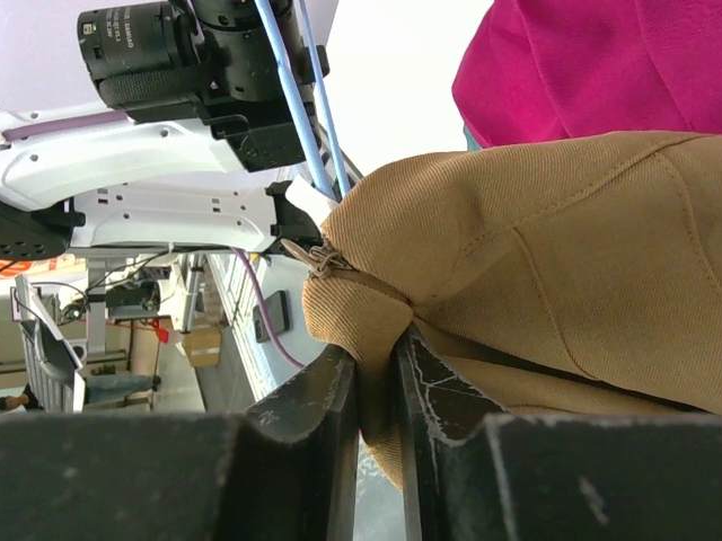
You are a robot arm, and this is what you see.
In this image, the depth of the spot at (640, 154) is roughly 13 cm.
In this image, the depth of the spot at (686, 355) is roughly 13 cm.
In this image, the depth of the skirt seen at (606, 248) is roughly 14 cm.
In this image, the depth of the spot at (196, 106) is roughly 32 cm.
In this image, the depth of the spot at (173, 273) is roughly 153 cm.
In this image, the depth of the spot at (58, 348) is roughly 72 cm.
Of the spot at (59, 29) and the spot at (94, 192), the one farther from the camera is the spot at (59, 29).
